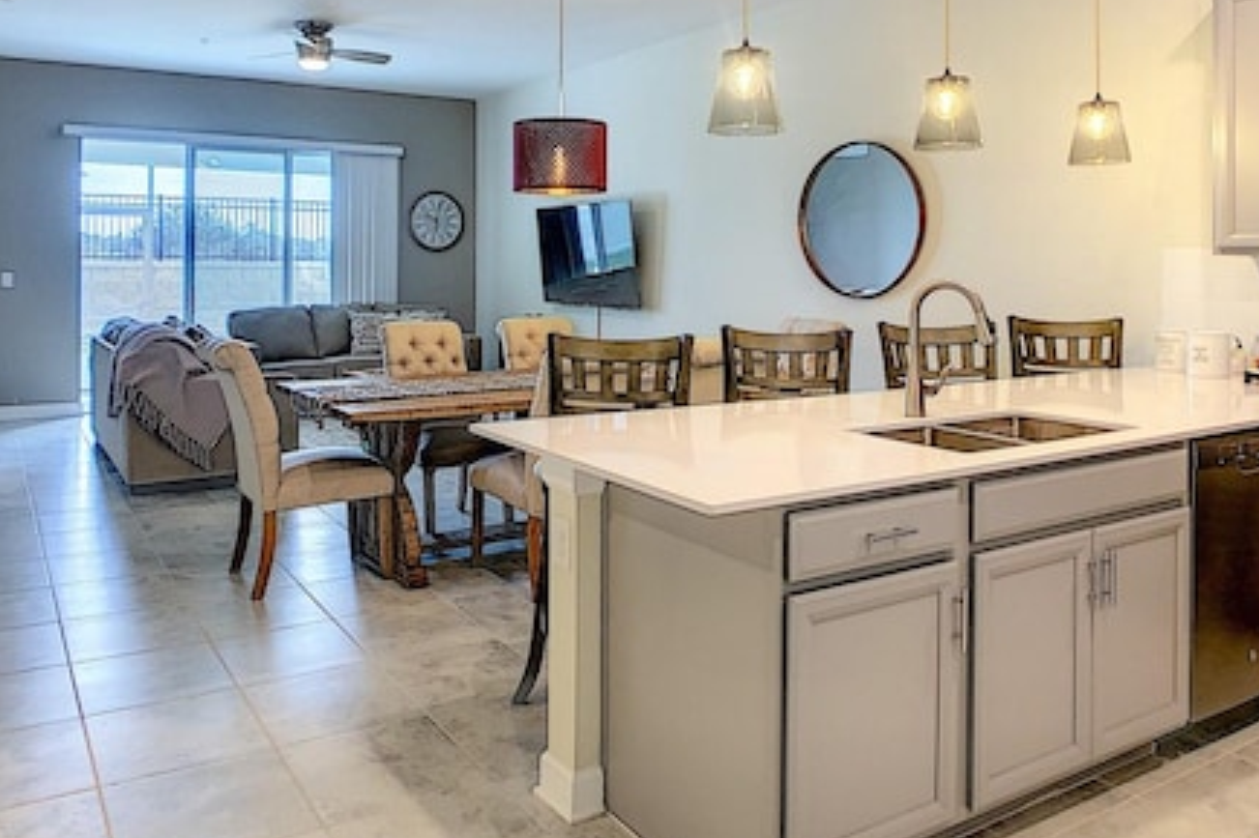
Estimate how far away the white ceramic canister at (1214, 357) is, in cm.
361.3
